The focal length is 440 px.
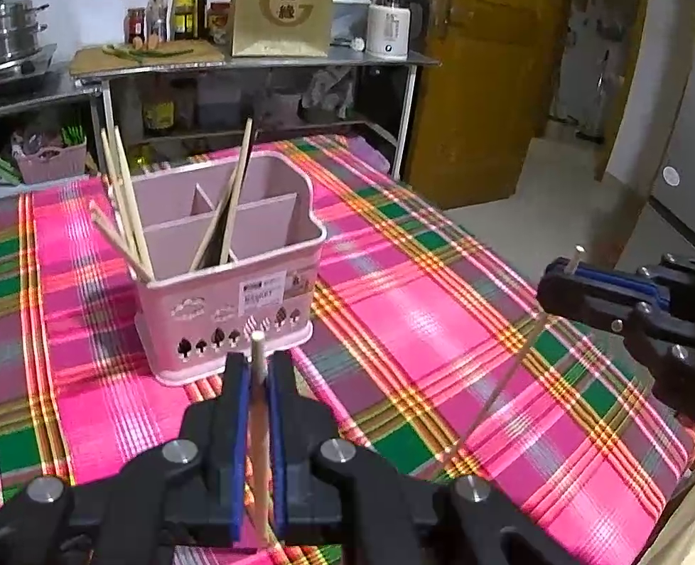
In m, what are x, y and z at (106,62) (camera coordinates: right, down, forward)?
(-0.642, -0.612, 0.962)

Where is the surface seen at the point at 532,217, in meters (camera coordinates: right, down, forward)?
(0.999, -0.323, 2.165)

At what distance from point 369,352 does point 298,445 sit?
30.9 cm

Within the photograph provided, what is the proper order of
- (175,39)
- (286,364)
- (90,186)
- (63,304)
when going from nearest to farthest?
(286,364) < (63,304) < (90,186) < (175,39)

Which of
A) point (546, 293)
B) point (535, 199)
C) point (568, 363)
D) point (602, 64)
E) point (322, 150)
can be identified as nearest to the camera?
point (546, 293)

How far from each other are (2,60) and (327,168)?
104.6 cm

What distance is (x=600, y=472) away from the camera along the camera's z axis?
32.0 cm

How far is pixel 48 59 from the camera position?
2.902ft

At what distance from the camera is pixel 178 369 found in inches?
12.89

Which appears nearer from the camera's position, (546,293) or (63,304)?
(546,293)

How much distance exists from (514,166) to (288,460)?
2.353 metres

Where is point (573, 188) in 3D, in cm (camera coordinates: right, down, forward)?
(153.8, -57.8, 260.1)

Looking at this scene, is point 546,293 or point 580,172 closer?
point 546,293

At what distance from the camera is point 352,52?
1.320 metres

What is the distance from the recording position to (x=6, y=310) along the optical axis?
340 millimetres

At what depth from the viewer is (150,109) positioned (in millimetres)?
1335

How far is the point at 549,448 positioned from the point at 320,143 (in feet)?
1.953

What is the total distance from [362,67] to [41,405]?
1.781m

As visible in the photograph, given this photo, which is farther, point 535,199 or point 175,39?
point 535,199

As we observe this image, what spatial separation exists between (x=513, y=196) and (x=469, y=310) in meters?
2.101

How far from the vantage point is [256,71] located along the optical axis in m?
1.452

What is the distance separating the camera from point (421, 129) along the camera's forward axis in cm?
163.5

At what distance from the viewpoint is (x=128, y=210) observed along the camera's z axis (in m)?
0.267
